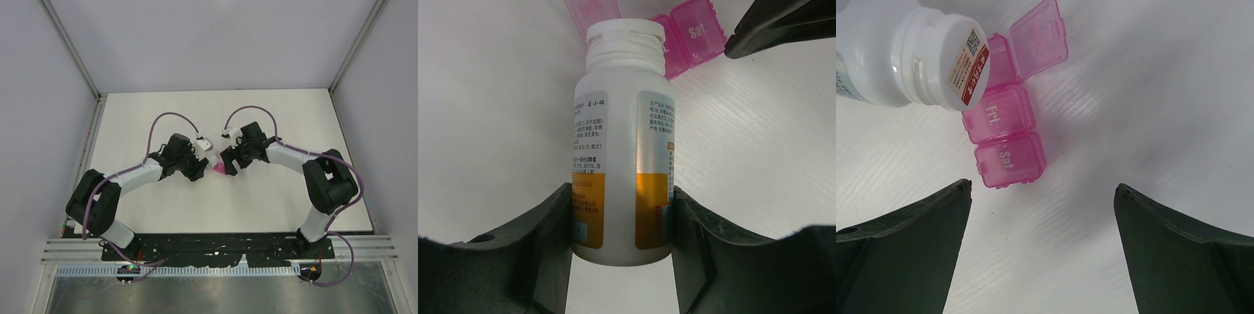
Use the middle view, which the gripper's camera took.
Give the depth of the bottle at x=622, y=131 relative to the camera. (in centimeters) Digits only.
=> 10.5
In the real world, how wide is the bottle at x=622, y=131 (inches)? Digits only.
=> 1.8
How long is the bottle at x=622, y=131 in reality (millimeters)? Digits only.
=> 105
